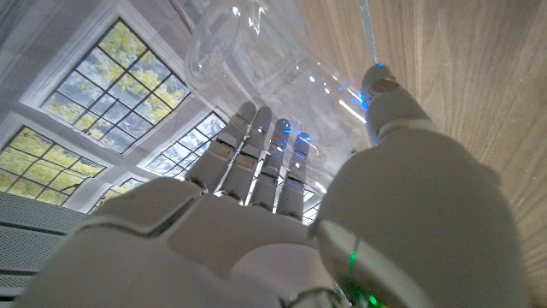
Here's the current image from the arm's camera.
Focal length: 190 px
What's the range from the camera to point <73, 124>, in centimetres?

Approx. 44 centimetres.

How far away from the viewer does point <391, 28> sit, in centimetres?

Approx. 19 centimetres.

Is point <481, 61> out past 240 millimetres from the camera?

No.

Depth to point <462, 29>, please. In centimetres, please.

Approx. 13 centimetres.

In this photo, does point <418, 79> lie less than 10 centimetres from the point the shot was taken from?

No.

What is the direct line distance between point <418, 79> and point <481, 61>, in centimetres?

Approx. 7 centimetres.

